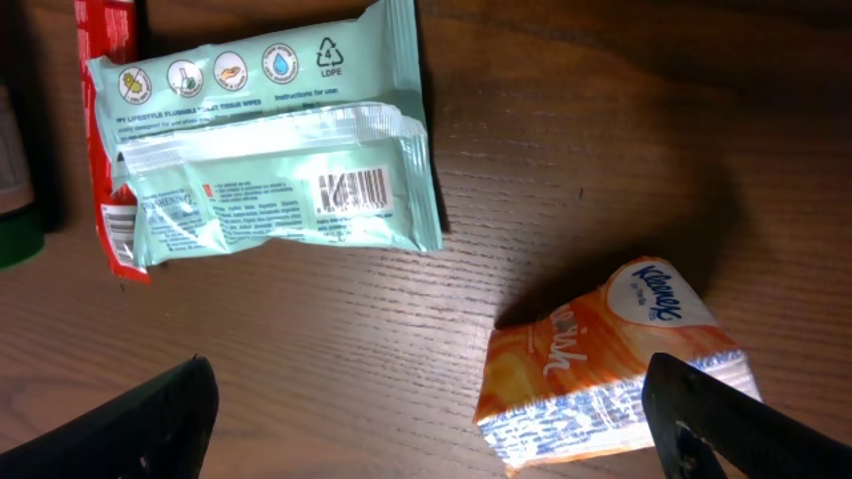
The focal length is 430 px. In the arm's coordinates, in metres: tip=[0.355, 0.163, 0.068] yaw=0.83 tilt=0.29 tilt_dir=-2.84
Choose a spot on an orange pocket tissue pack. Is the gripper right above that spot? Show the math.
Orange pocket tissue pack: at (561, 414)
Going straight down, the gripper lands at: (473, 271)
Gap right in the picture ≈ 0.033 m
Gap up in the picture ≈ -0.020 m
Picture right, in the arm's axes = (cos(yaw), sin(yaw)) = (cos(0.83), sin(0.83)) = (0.675, 0.738)
Picture up, in the arm's axes = (-sin(yaw), cos(yaw)) = (-0.738, 0.675)
Move = gap right × picture right + gap up × picture up = 0.033 × (0.675, 0.738) + (-0.020) × (-0.738, 0.675) = (0.037, 0.011) m
Goal = tip + move = (0.355, 0.163) + (0.037, 0.011) = (0.392, 0.174) m
Length of the move = √(0.037² + 0.011²) = 0.039 m
Lined up (within 0.02 m)? 0.039 ≥ 0.02, so no
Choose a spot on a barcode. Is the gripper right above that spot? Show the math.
Barcode: at (350, 192)
Going straight down, the gripper lands at: (473, 271)
Gap right in the picture ≈ -0.042 m
Gap up in the picture ≈ 0.032 m
Picture right, in the arm's axes = (cos(yaw), sin(yaw)) = (cos(0.83), sin(0.83)) = (0.675, 0.738)
Picture up, in the arm's axes = (-sin(yaw), cos(yaw)) = (-0.738, 0.675)
Move = gap right × picture right + gap up × picture up = -0.042 × (0.675, 0.738) + 0.032 × (-0.738, 0.675) = (-0.052, -0.009) m
Goal = tip + move = (0.355, 0.163) + (-0.052, -0.009) = (0.303, 0.154) m
Length of the move = √((-0.052)² + (-0.009)²) = 0.053 m
Lined up (within 0.02 m)? 0.053 ≥ 0.02, so no
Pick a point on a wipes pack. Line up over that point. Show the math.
Wipes pack: at (314, 174)
Going straight down, the gripper lands at: (473, 271)
Gap right in the picture ≈ -0.054 m
Gap up in the picture ≈ 0.039 m
Picture right, in the arm's axes = (cos(yaw), sin(yaw)) = (cos(0.83), sin(0.83)) = (0.675, 0.738)
Picture up, in the arm's axes = (-sin(yaw), cos(yaw)) = (-0.738, 0.675)
Move = gap right × picture right + gap up × picture up = -0.054 × (0.675, 0.738) + 0.039 × (-0.738, 0.675) = (-0.065, -0.014) m
Goal = tip + move = (0.355, 0.163) + (-0.065, -0.014) = (0.290, 0.149) m
Length of the move = √((-0.065)² + (-0.014)²) = 0.066 m
Lined up to begin with (within 0.02 m)? 0.066 ≥ 0.02, so no
